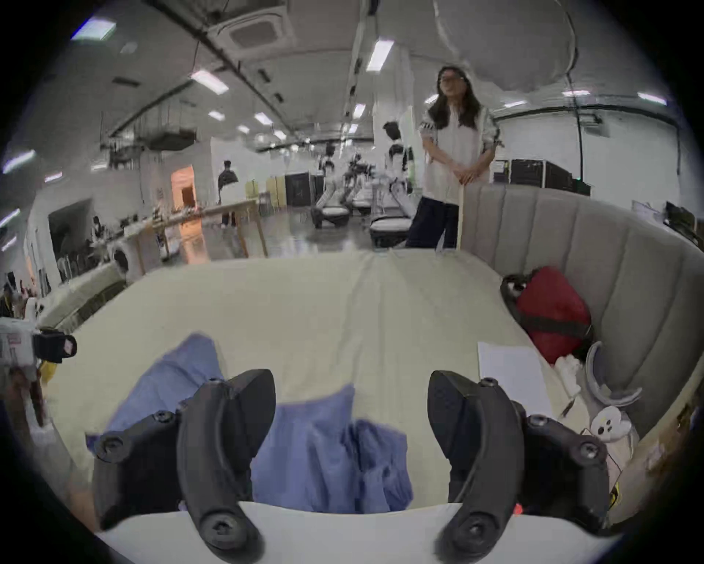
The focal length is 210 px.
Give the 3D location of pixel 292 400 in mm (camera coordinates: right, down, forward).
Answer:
(-102, 201, 307)

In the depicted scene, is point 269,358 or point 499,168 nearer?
point 269,358

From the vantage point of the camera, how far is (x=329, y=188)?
3.50 metres

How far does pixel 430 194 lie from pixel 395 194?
134.2cm

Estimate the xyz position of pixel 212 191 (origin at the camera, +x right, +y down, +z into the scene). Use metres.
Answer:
(-4.522, -2.907, 5.314)

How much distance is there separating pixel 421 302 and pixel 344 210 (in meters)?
3.40

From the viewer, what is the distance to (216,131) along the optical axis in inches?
198.13

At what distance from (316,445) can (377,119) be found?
636.8cm

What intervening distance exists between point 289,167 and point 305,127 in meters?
1.60

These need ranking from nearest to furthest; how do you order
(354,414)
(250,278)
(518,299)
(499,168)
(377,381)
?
(354,414)
(377,381)
(518,299)
(250,278)
(499,168)

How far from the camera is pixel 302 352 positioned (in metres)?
0.41

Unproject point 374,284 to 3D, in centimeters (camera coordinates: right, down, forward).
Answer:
(7.4, 0.9, 67.7)

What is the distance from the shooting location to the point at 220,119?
4757mm

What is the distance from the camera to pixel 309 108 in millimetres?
5502

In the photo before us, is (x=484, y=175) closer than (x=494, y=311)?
No

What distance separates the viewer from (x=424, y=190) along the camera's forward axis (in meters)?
1.11

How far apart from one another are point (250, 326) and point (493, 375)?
566 mm

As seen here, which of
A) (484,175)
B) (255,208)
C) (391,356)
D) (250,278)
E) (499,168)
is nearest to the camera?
(391,356)

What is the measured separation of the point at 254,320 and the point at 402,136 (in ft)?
8.37

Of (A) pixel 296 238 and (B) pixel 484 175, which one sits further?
(A) pixel 296 238

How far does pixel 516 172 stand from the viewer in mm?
2764

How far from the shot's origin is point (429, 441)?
0.23 meters

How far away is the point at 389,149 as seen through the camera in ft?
6.58
